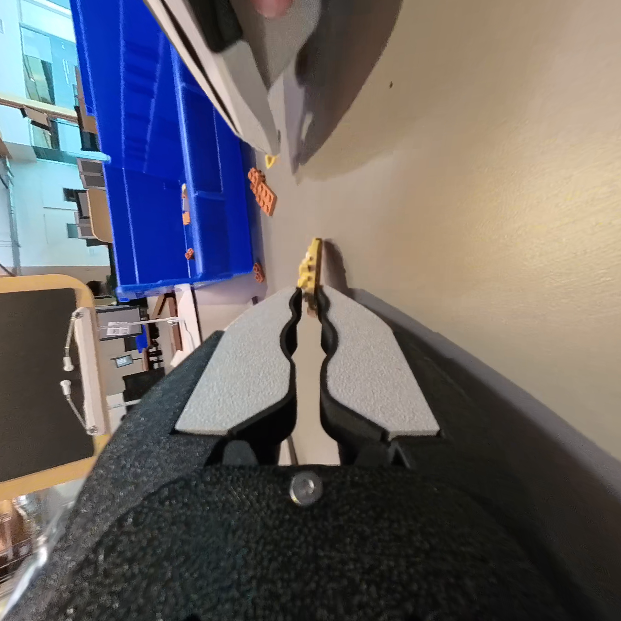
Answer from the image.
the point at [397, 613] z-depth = 4 cm.
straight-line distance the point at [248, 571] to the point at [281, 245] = 18 cm.
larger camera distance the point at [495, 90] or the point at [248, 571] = The point at [495, 90].
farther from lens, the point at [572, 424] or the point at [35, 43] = The point at [35, 43].
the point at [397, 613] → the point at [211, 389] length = 6 cm.
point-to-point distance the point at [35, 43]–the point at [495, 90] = 801 cm.
